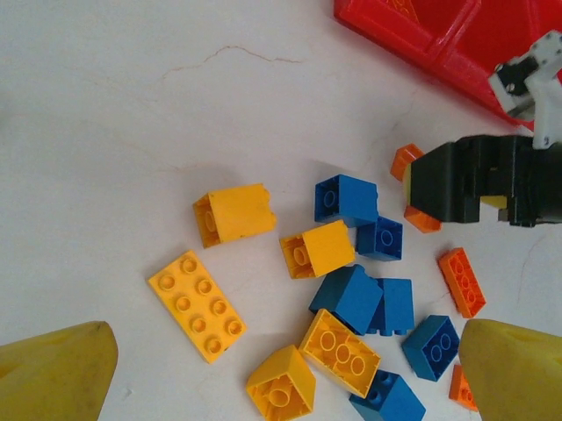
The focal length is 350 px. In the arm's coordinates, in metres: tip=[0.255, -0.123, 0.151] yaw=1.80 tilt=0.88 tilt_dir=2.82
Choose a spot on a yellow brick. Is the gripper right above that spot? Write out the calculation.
Yellow brick: pixel (184, 285)
Going straight down, the gripper lands at: (165, 320)
Gap right in the picture ≈ 0.008 m
Gap up in the picture ≈ 0.020 m
Picture right, in the arm's axes = (cos(yaw), sin(yaw)) = (cos(1.80), sin(1.80)) = (-0.227, 0.974)
Picture up, in the arm's axes = (-sin(yaw), cos(yaw)) = (-0.974, -0.227)
Move = gap right × picture right + gap up × picture up = 0.008 × (-0.227, 0.974) + 0.020 × (-0.974, -0.227) = (-0.021, 0.003) m
Target = tip + move = (0.255, -0.123) + (-0.021, 0.003) = (0.234, -0.120) m
Length of the move = √((-0.021)² + 0.003²) = 0.021 m
Lined up (within 0.02 m)? 0.021 ≥ 0.02, so no
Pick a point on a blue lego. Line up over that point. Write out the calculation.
Blue lego: pixel (430, 348)
Going straight down, the gripper lands at: (165, 320)
Gap right in the picture ≈ 0.214 m
Gap up in the picture ≈ -0.028 m
Picture right, in the arm's axes = (cos(yaw), sin(yaw)) = (cos(1.80), sin(1.80)) = (-0.227, 0.974)
Picture up, in the arm's axes = (-sin(yaw), cos(yaw)) = (-0.974, -0.227)
Move = gap right × picture right + gap up × picture up = 0.214 × (-0.227, 0.974) + (-0.028) × (-0.974, -0.227) = (-0.021, 0.215) m
Target = tip + move = (0.255, -0.123) + (-0.021, 0.215) = (0.234, 0.092) m
Length of the move = √((-0.021)² + 0.215²) = 0.216 m
Already lined up (within 0.02 m)? 0.216 ≥ 0.02, so no
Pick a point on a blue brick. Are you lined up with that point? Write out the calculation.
Blue brick: pixel (349, 294)
Going straight down, the gripper lands at: (165, 320)
Gap right in the picture ≈ 0.118 m
Gap up in the picture ≈ 0.016 m
Picture right, in the arm's axes = (cos(yaw), sin(yaw)) = (cos(1.80), sin(1.80)) = (-0.227, 0.974)
Picture up, in the arm's axes = (-sin(yaw), cos(yaw)) = (-0.974, -0.227)
Move = gap right × picture right + gap up × picture up = 0.118 × (-0.227, 0.974) + 0.016 × (-0.974, -0.227) = (-0.042, 0.111) m
Target = tip + move = (0.255, -0.123) + (-0.042, 0.111) = (0.213, -0.012) m
Length of the move = √((-0.042)² + 0.111²) = 0.119 m
Lined up (within 0.02 m)? 0.119 ≥ 0.02, so no
